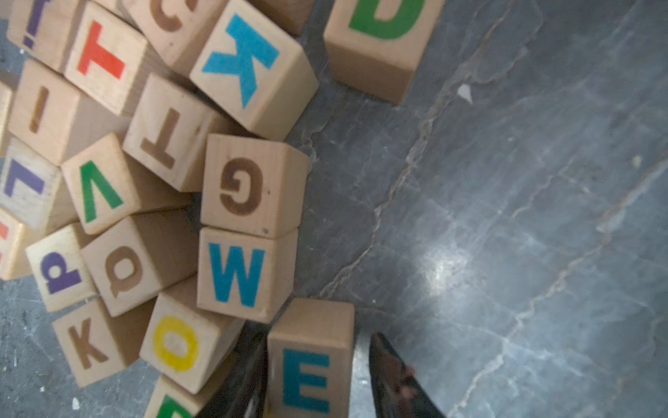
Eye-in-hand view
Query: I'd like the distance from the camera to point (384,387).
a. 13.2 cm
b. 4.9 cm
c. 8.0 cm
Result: c
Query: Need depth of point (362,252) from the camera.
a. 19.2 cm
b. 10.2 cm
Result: b
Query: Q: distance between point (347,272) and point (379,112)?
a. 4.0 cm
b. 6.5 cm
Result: b
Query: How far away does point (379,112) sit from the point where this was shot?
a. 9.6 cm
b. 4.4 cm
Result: a
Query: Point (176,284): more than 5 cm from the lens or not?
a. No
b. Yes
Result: b
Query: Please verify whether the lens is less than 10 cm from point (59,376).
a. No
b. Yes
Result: a
